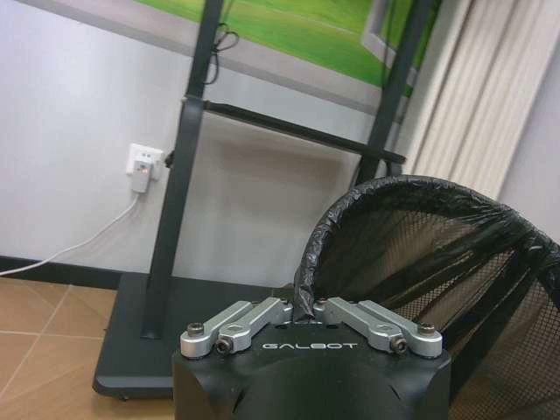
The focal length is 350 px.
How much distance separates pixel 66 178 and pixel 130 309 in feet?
1.318

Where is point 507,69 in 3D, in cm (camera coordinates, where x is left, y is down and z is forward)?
(-65.5, -42.4, 98.8)

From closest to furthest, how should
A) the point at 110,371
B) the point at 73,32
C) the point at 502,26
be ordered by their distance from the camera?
1. the point at 110,371
2. the point at 73,32
3. the point at 502,26

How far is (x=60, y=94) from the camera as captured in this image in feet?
2.799

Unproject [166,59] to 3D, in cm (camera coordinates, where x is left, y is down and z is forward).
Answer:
(29.9, -40.6, 89.1)

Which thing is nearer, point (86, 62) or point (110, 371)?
point (110, 371)

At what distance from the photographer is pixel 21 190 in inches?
35.10

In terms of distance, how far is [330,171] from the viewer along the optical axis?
1.098 metres

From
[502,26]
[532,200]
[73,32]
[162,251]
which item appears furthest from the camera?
[532,200]

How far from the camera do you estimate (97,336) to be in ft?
2.679

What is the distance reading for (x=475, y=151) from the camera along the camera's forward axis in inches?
40.93

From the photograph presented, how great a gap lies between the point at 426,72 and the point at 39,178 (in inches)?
43.64

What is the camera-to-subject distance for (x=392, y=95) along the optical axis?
0.955 metres

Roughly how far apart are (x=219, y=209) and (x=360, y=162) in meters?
0.444

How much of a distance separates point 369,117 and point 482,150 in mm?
355

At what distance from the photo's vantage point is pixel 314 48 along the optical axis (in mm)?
977

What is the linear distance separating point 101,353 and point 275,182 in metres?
0.638

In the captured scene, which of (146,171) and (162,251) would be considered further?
(146,171)

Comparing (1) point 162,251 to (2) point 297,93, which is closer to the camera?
(1) point 162,251

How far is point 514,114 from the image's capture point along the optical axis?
1036 millimetres

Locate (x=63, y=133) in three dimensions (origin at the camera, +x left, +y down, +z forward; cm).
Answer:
(56.1, -21.2, 87.9)

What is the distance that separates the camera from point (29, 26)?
2.624ft

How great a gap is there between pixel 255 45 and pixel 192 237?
57.6cm
